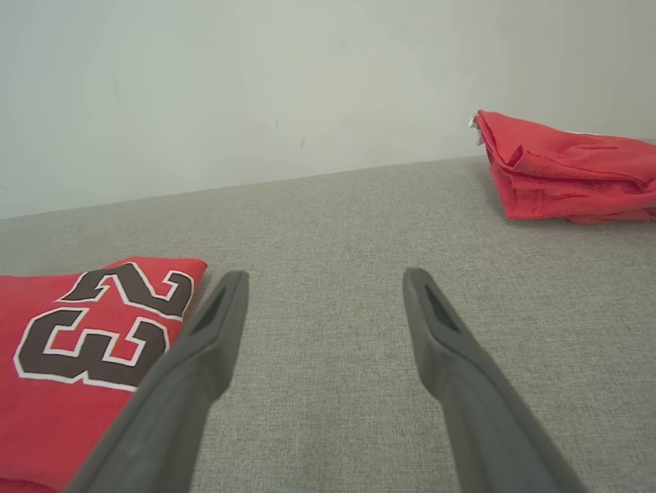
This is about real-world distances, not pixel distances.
- From point (311, 250), how far is point (284, 28)? No need to be exact.
- 40 cm.
- Estimate how far point (170, 452) lies from point (65, 390) in the physical scene. No need to be exact.
- 17 cm.
- Camera-to-point (396, 139) range? No need to be exact.
- 62 cm.
- From point (396, 139), how far is point (525, 161)? No need to be exact.
- 37 cm.
- distance camera point (39, 358)
No need to be exact.
- 20 cm.
- Estimate how far from the lens point (170, 452) is. No need to be exact.
- 6 cm.
- How far is point (525, 161) from where the picture was taken? No need to be exact.
- 27 cm.
- What is the distance between the camera and point (65, 390)? No need to be exact.
- 19 cm.
